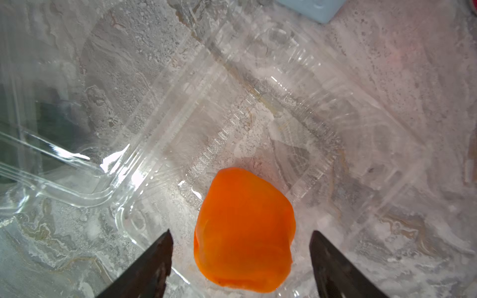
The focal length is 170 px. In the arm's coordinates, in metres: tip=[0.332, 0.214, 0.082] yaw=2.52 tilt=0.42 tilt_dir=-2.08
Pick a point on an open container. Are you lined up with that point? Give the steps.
Open container: pixel (322, 116)
Spot straight below the gripper: (240, 223)
Offset right in the image: about 0.072 m
Offset up in the image: about 0.075 m
Image right, in the arm's axes = (cos(yaw), sin(yaw)) = (cos(2.52), sin(2.52)) = (-0.813, 0.582)
Image up, in the arm's axes = (-sin(yaw), cos(yaw)) = (-0.582, -0.813)
Move = offset right * image right + offset up * image up = 0.072 * (-0.813, 0.582) + 0.075 * (-0.582, -0.813) = (-0.102, -0.019) m
Goal = tip + move = (0.332, 0.214) + (-0.102, -0.019) = (0.230, 0.195) m
Length of the move = sqrt((-0.102)^2 + (-0.019)^2) = 0.104 m
Lined up (within 0.02 m)? 0.104 >= 0.02, so no
